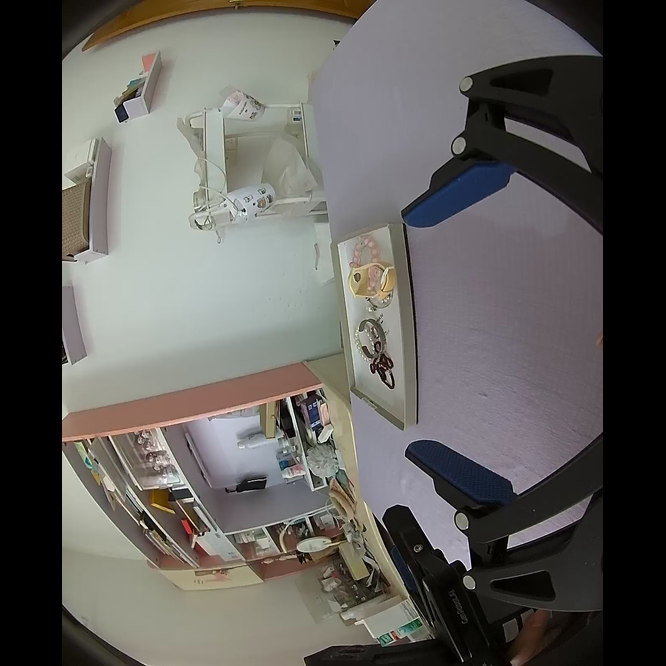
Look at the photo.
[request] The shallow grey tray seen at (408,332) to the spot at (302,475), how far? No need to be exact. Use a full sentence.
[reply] The direct distance between the shallow grey tray seen at (408,332) and the spot at (302,475) works out to 36 inches.
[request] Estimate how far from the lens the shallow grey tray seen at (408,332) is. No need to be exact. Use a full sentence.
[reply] The shallow grey tray seen at (408,332) is at a depth of 13 inches.
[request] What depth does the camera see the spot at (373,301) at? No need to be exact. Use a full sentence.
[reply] The estimated depth of the spot at (373,301) from the camera is 16 inches.
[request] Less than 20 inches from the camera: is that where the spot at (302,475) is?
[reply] Nope.
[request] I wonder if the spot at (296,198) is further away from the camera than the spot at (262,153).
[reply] Nope.
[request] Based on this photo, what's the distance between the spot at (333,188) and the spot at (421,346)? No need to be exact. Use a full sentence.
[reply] Taking depth into account, the spot at (333,188) and the spot at (421,346) are 14 inches apart.
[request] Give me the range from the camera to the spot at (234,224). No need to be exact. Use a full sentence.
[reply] Along the camera's viewing axis, the spot at (234,224) is 34 inches out.
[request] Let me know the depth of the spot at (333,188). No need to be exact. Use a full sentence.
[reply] The spot at (333,188) is at a depth of 18 inches.
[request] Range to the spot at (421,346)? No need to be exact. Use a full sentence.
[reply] The camera sees the spot at (421,346) at a depth of 13 inches.
